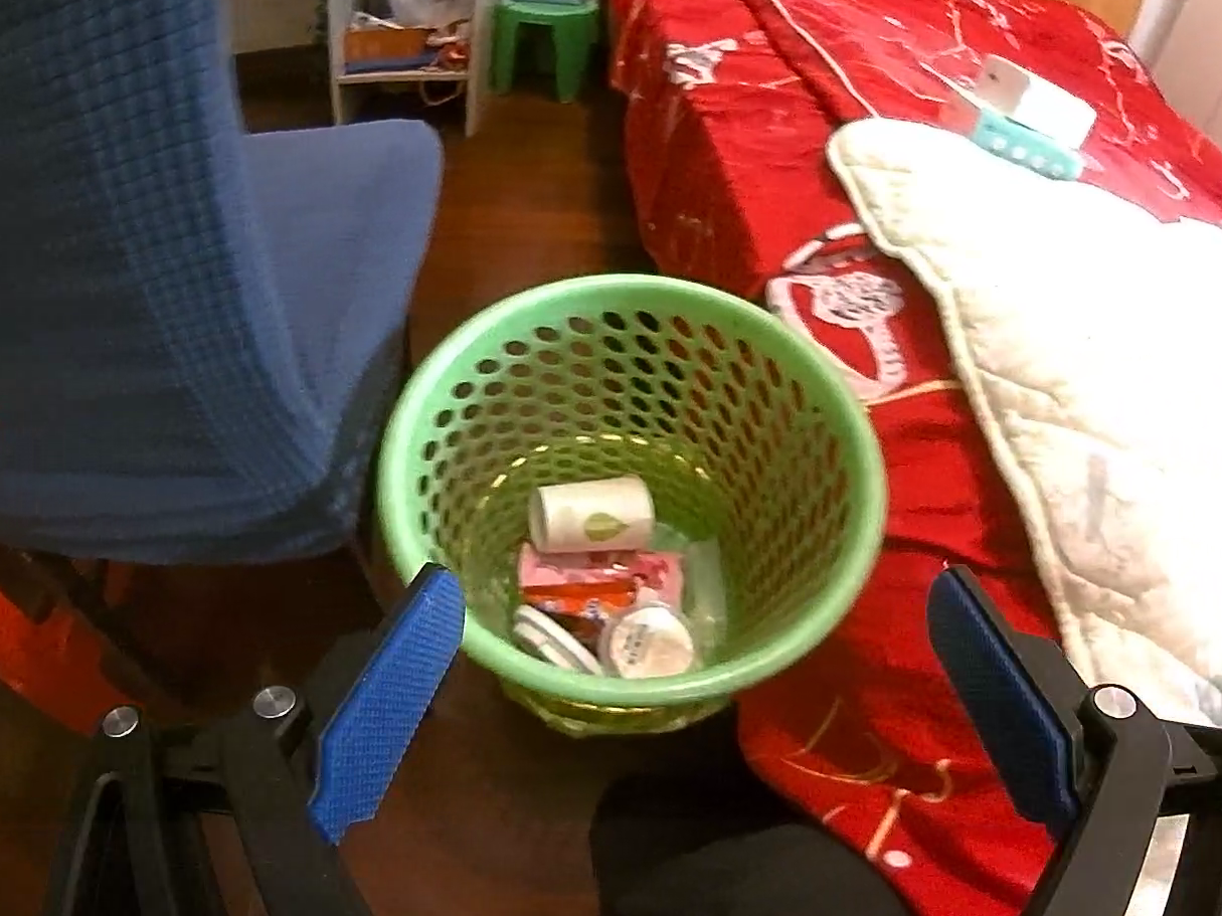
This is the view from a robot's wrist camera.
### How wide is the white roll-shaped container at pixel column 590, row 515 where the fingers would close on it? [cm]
~5.4 centimeters

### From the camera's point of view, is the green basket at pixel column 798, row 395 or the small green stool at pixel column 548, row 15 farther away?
the small green stool

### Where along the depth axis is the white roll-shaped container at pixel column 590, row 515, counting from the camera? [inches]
~18.1 inches

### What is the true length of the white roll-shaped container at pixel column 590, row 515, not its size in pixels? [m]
~0.097 meters

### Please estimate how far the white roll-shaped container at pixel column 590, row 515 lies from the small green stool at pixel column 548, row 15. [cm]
~138.8 centimeters

